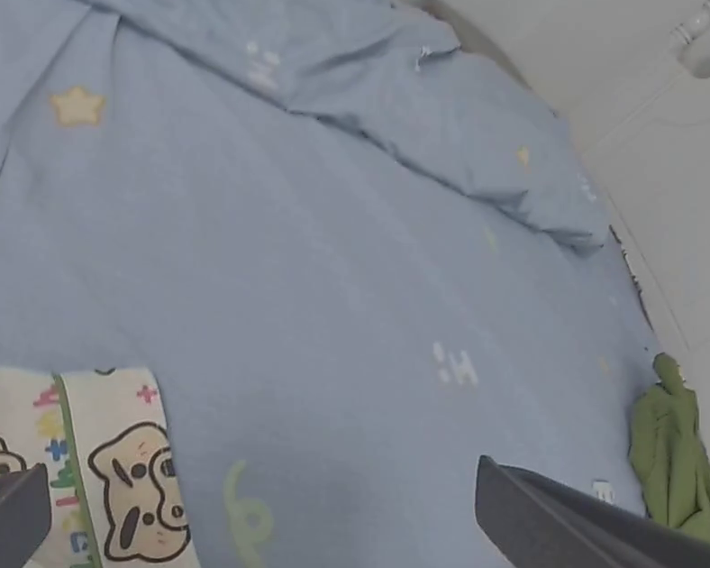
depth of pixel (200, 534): 0.17 m.
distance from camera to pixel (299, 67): 0.37 m.
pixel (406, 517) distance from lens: 0.24 m.
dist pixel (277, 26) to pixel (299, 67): 0.04 m.
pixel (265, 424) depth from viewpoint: 0.21 m.
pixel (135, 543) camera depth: 0.15 m.
